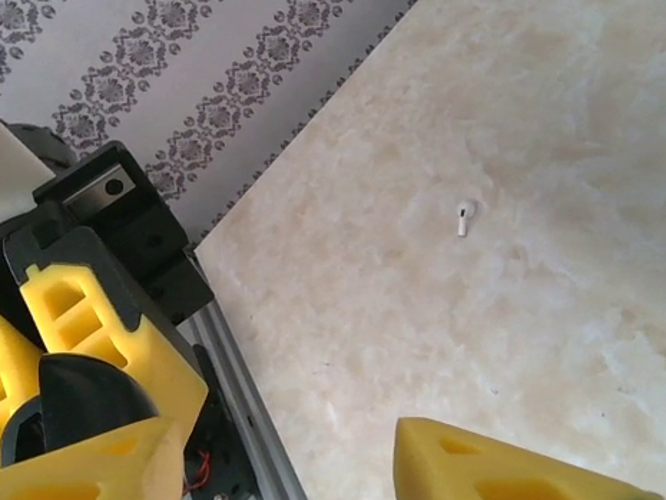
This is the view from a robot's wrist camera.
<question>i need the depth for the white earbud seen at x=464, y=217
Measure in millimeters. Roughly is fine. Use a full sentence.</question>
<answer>The estimated depth of the white earbud seen at x=464, y=217 from the camera is 504 millimeters.</answer>
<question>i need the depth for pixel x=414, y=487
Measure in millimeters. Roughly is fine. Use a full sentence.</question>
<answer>The estimated depth of pixel x=414, y=487 from the camera is 83 millimeters.</answer>
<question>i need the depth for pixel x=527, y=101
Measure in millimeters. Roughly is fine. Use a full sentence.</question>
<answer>The estimated depth of pixel x=527, y=101 from the camera is 526 millimeters.</answer>
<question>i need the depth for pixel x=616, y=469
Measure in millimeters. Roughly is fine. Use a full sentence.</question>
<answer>The estimated depth of pixel x=616, y=469 from the camera is 353 millimeters.</answer>
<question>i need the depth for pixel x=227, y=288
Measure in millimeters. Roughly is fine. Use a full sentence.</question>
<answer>The estimated depth of pixel x=227, y=288 from the camera is 677 millimeters.</answer>
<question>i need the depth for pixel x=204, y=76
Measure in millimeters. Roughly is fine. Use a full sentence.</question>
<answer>The estimated depth of pixel x=204, y=76 from the camera is 709 millimeters.</answer>
